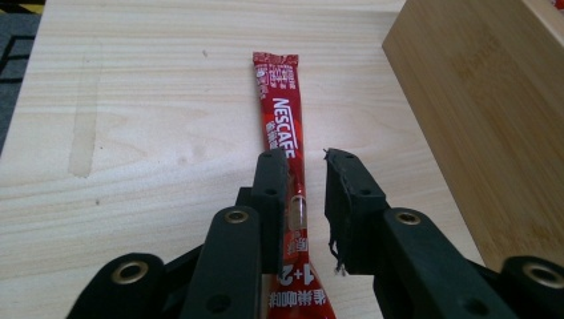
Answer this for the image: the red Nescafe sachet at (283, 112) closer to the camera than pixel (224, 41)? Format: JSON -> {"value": true}
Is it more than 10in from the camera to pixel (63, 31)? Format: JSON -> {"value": false}
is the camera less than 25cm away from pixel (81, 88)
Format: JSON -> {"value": true}
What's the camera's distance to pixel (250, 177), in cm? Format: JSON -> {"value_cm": 13.7}
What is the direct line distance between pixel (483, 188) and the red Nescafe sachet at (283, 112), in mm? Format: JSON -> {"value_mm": 98}
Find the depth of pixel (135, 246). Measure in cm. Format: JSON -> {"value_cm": 11.4}
